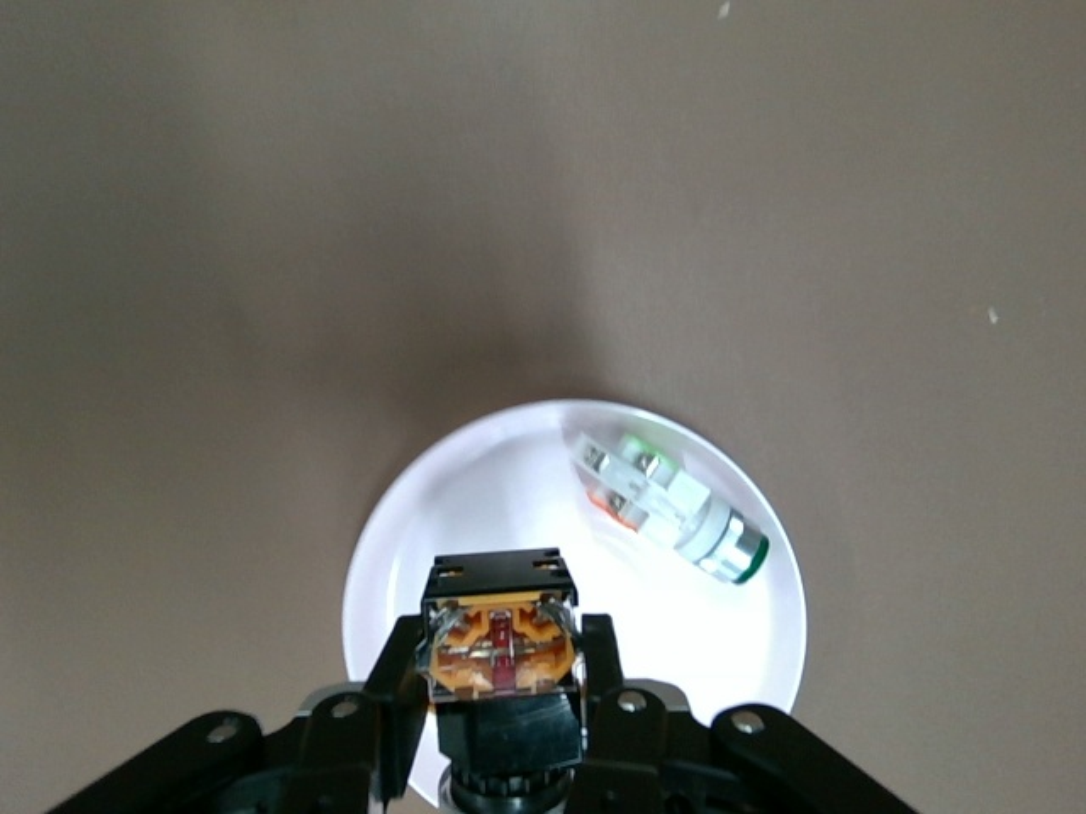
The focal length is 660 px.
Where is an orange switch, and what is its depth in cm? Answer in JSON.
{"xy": [503, 638], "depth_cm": 14.3}
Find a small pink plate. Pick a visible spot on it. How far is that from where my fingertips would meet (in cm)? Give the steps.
Where the fingertips would meet: at (503, 648), depth ≈ 16.4 cm
Small pink plate: at (445, 518), depth ≈ 27.4 cm
Forward = object depth - fingertip depth = 27.4 - 16.4 = 11.0 cm
Right of the fingertips ≈ -3.2 cm
Down from the fingertips ≈ -1.5 cm
Total distance = √(forward² + right² + down²) = √(11.0² + (-3.2)² + (-1.5)²) = 11.6 cm
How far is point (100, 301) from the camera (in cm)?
27.6
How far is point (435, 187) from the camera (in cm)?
27.2
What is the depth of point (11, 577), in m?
0.28
